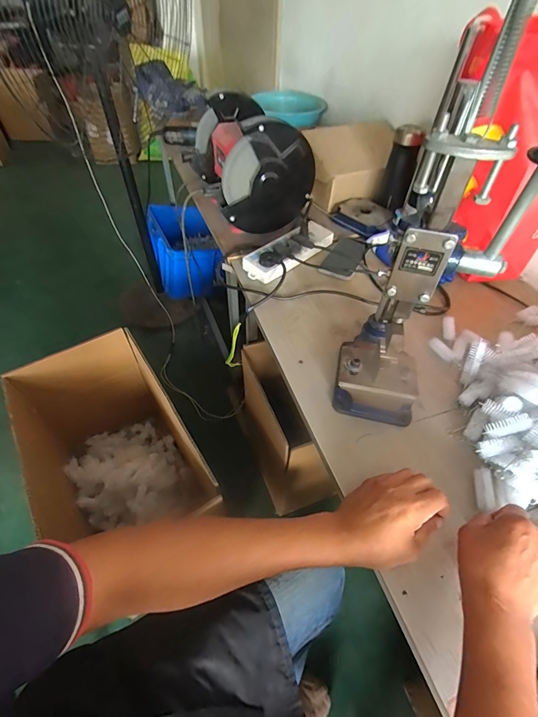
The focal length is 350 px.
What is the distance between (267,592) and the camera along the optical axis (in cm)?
52.3

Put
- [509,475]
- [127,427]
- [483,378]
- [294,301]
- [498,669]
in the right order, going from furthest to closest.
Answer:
[127,427] → [294,301] → [483,378] → [509,475] → [498,669]

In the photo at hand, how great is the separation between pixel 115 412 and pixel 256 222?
77.6 cm

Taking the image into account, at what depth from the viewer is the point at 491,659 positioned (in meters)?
0.281

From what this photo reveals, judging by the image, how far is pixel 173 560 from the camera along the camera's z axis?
318 mm

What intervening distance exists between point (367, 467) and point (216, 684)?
1.073 ft

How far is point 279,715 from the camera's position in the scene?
0.463 metres

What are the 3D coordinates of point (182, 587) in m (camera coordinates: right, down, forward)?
(-0.080, 0.211, 0.318)

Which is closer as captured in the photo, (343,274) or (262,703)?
(262,703)

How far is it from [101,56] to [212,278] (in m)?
0.868

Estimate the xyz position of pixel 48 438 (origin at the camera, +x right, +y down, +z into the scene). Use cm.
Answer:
(-67.4, 24.4, 105.4)

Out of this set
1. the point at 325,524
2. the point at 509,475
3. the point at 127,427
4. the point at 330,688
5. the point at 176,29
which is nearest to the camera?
the point at 325,524

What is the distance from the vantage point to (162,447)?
1168mm

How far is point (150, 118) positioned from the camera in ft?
5.505

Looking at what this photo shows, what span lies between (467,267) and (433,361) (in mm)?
251

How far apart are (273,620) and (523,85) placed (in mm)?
909

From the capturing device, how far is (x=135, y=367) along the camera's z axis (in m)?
1.060

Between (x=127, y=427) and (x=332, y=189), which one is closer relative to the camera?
(x=332, y=189)

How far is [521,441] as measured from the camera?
0.434 metres

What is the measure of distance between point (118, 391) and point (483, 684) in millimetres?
1074

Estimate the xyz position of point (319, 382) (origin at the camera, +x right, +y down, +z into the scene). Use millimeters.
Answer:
(84, 41, 578)

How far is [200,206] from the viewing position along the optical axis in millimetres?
971

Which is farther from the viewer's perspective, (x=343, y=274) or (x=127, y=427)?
(x=127, y=427)
